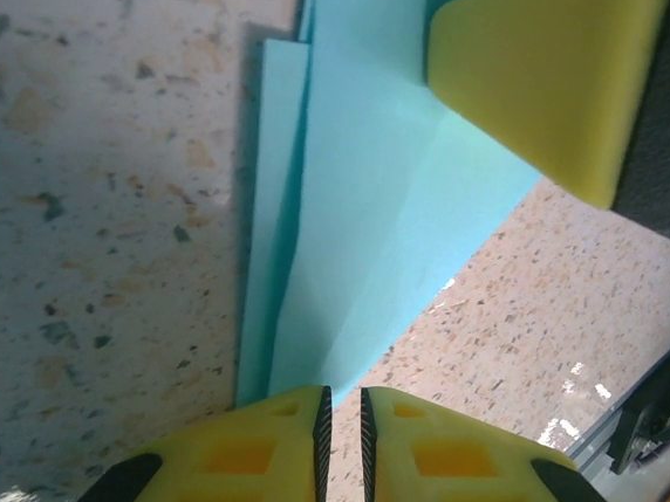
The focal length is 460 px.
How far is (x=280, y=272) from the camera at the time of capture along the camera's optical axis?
0.081 m

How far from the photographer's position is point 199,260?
0.071 meters

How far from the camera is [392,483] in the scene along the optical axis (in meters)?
0.058

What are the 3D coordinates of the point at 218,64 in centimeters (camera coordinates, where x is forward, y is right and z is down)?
(6.1, -1.6, -2.5)

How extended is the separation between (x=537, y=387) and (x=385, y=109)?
0.483 feet

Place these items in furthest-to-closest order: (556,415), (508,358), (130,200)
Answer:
1. (556,415)
2. (508,358)
3. (130,200)

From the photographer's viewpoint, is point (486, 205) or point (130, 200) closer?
point (130, 200)

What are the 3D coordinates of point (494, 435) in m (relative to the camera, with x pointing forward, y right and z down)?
(0.069, 0.024, 0.028)

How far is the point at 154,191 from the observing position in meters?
0.063

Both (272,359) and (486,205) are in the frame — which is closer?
(272,359)

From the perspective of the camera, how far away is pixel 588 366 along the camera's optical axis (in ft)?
0.699

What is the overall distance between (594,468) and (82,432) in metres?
0.329

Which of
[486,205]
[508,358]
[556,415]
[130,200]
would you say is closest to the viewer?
[130,200]

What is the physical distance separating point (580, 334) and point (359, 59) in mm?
166

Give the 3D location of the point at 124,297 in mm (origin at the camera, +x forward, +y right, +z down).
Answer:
(66, -30, 7)

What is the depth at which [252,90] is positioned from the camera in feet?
0.214

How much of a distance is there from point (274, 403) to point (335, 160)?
4.4 cm

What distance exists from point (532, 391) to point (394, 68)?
0.151 m

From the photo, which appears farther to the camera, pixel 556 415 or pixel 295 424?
pixel 556 415

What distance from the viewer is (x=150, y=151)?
60 millimetres

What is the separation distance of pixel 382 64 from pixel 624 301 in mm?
191

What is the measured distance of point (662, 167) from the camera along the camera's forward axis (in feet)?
0.186

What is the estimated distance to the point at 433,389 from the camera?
0.131m
